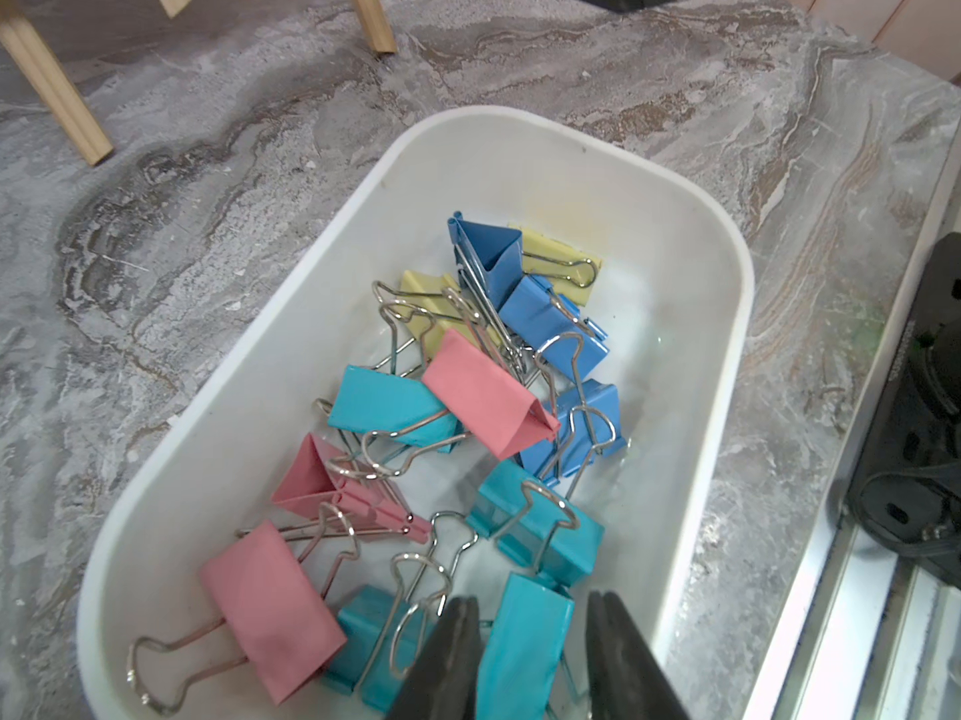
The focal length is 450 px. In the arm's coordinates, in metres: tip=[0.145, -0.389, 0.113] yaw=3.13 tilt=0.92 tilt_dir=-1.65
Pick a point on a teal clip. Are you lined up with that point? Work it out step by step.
Teal clip: at (519, 646)
Spot straight below the gripper: (518, 600)
Error right in the image ≈ 0.001 m
Error up in the image ≈ -0.012 m
Image right, in the arm's axes = (cos(yaw), sin(yaw)) = (cos(3.13), sin(3.13)) = (-1.000, 0.012)
Image up, in the arm's axes = (-sin(yaw), cos(yaw)) = (-0.012, -1.000)
Move = error right × image right + error up × image up = 0.001 × (-1.000, 0.012) + (-0.012) × (-0.012, -1.000) = (-0.001, 0.012) m
Goal = tip + move = (0.145, -0.389) + (-0.001, 0.012) = (0.144, -0.377) m
Distance to move = √((-0.001)² + 0.012²) = 0.012 m
Lined up (within 0.02 m)? 0.012 < 0.02, so yes
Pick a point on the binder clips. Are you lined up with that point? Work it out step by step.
Binder clips: at (489, 397)
Spot straight below the gripper: (518, 600)
Error right in the image ≈ -0.011 m
Error up in the image ≈ 0.063 m
Image right, in the arm's axes = (cos(yaw), sin(yaw)) = (cos(3.13), sin(3.13)) = (-1.000, 0.012)
Image up, in the arm's axes = (-sin(yaw), cos(yaw)) = (-0.012, -1.000)
Move = error right × image right + error up × image up = -0.011 × (-1.000, 0.012) + 0.063 × (-0.012, -1.000) = (0.010, -0.063) m
Goal = tip + move = (0.145, -0.389) + (0.010, -0.063) = (0.155, -0.452) m
Distance to move = √(0.010² + (-0.063)²) = 0.064 m
Lined up (within 0.02 m)? 0.064 ≥ 0.02, so no
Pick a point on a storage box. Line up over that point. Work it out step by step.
Storage box: at (528, 133)
Spot straight below the gripper: (518, 600)
Error right in the image ≈ 0.003 m
Error up in the image ≈ 0.184 m
Image right, in the arm's axes = (cos(yaw), sin(yaw)) = (cos(3.13), sin(3.13)) = (-1.000, 0.012)
Image up, in the arm's axes = (-sin(yaw), cos(yaw)) = (-0.012, -1.000)
Move = error right × image right + error up × image up = 0.003 × (-1.000, 0.012) + 0.184 × (-0.012, -1.000) = (-0.005, -0.184) m
Goal = tip + move = (0.145, -0.389) + (-0.005, -0.184) = (0.140, -0.573) m
Distance to move = √((-0.005)² + (-0.184)²) = 0.184 m
Lined up before moving (within 0.02 m)? 0.184 ≥ 0.02, so no
